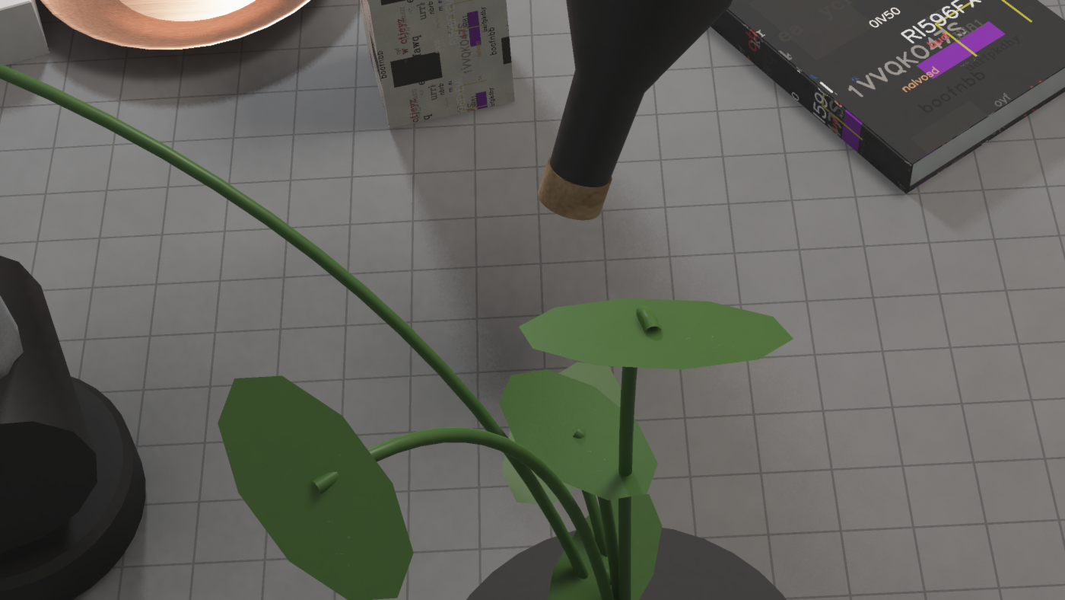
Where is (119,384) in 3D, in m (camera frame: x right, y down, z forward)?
(-0.209, 0.042, 0.943)

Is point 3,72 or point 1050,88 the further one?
point 1050,88

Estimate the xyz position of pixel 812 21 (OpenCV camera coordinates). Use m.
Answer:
(0.156, -0.155, 1.041)

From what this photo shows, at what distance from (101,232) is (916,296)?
43.2 centimetres

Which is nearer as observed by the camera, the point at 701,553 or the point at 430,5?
the point at 701,553

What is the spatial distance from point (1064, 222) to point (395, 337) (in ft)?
1.161

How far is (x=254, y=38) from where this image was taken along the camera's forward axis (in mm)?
1089

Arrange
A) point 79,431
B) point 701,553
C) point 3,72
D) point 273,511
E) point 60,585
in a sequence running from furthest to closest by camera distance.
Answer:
1. point 60,585
2. point 79,431
3. point 701,553
4. point 3,72
5. point 273,511

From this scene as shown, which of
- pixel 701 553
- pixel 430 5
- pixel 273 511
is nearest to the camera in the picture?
pixel 273 511

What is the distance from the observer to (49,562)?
0.841m

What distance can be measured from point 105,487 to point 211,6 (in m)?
0.352

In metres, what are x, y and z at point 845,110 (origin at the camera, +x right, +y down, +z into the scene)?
(0.168, -0.102, 1.001)

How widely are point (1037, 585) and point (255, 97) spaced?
50.5 centimetres

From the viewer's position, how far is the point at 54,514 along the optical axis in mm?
827

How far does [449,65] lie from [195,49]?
0.169 metres

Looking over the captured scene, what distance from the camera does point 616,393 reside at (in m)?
0.637

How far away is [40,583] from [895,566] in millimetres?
390

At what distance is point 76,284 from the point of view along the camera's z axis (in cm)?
98.4

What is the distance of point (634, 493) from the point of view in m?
0.542

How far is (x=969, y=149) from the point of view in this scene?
1.007 meters

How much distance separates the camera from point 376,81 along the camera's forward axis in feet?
3.465

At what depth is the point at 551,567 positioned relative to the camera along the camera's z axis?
718 mm

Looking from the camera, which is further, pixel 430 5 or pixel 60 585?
pixel 430 5
